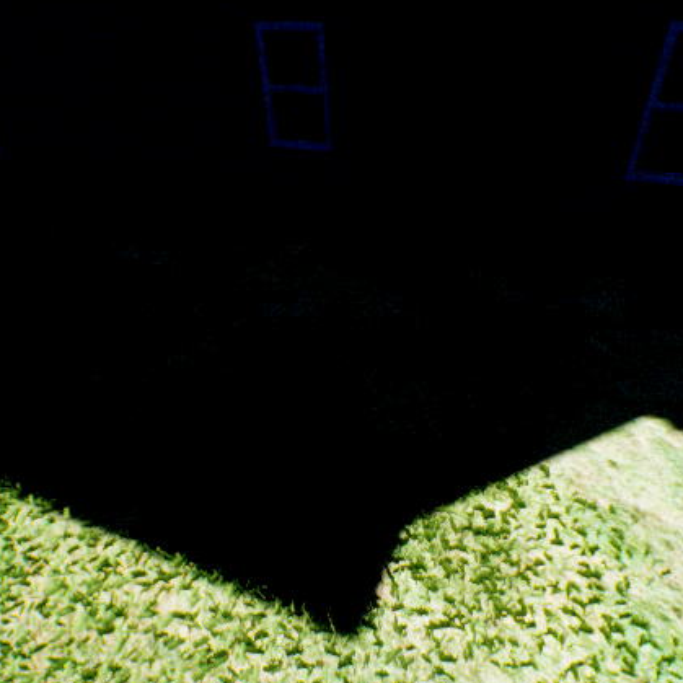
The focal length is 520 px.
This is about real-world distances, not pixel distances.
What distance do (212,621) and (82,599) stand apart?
983 millimetres

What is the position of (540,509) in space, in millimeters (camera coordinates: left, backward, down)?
(-1523, -3862, 1297)

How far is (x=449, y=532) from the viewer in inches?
147

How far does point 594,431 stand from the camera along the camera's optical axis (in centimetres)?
452

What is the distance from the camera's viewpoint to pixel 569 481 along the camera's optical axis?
13.5ft

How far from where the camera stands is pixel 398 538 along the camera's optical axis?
3.74 m

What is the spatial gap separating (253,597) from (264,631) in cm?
27

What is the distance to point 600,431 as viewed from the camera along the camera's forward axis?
4.52m

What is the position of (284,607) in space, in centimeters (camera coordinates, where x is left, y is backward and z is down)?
(38, -339, 180)

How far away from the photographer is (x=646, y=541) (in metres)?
3.63

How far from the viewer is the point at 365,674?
3036 mm

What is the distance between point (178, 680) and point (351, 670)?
1.05 metres

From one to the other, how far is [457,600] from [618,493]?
5.34 ft

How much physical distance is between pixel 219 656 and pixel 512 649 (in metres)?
1.82

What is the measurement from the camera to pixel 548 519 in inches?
151

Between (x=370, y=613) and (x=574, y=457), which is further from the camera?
(x=574, y=457)

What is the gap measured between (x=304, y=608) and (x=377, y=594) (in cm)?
51

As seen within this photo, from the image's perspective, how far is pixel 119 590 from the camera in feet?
11.8

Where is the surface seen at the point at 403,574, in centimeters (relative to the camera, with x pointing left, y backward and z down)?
(-44, -355, 166)
